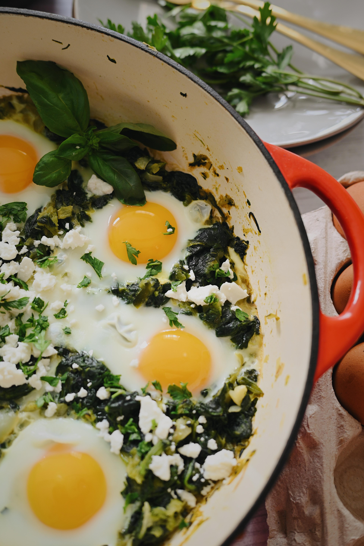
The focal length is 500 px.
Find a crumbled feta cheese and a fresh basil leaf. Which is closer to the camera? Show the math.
Crumbled feta cheese: at (148, 413), depth ≈ 25.3 cm
Fresh basil leaf: at (56, 96), depth ≈ 28.2 cm
Compare the depths: 25.3 < 28.2
Answer: crumbled feta cheese
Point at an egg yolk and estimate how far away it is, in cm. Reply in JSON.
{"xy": [66, 489], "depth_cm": 24.8}
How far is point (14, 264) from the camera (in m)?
0.278
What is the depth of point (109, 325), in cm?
27.5
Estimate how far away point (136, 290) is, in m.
0.281
